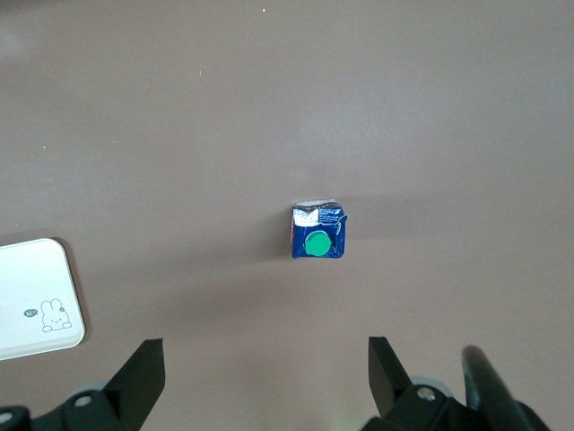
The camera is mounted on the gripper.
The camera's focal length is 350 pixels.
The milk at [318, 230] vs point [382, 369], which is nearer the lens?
Point [382, 369]
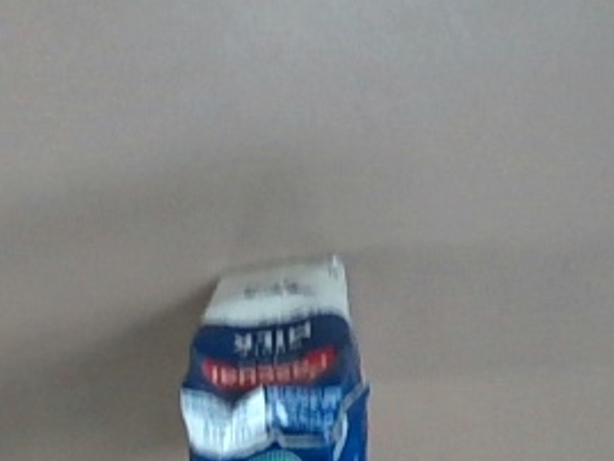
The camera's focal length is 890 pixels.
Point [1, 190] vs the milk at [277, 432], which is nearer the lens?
The milk at [277, 432]
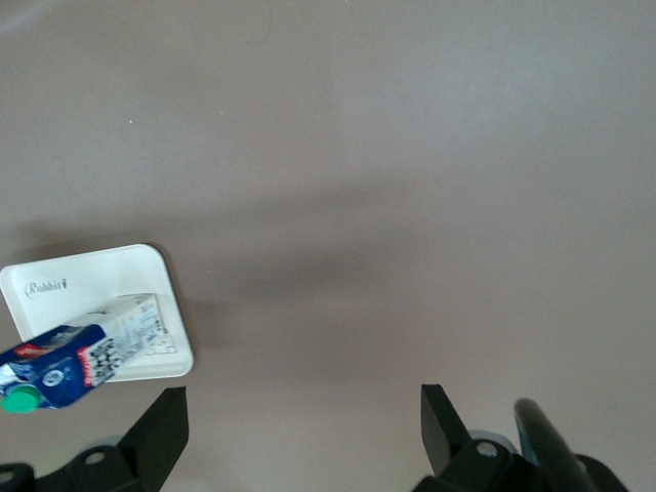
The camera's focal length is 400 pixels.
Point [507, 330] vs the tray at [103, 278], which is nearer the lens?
Point [507, 330]
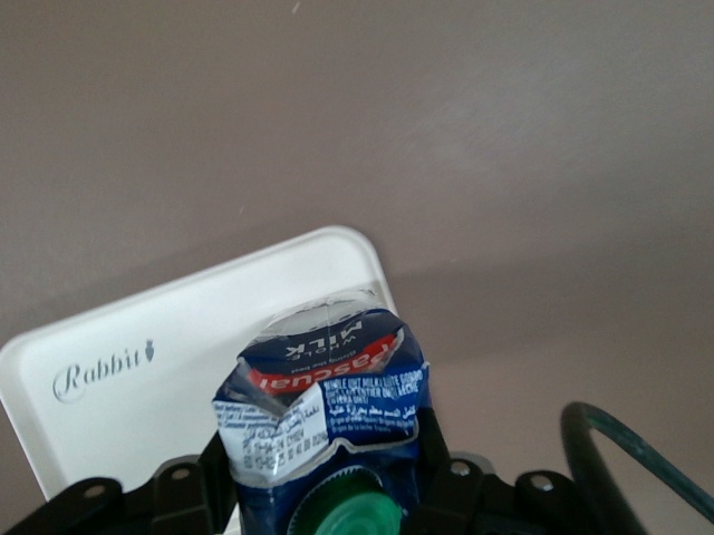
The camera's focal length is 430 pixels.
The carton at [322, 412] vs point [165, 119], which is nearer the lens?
The carton at [322, 412]
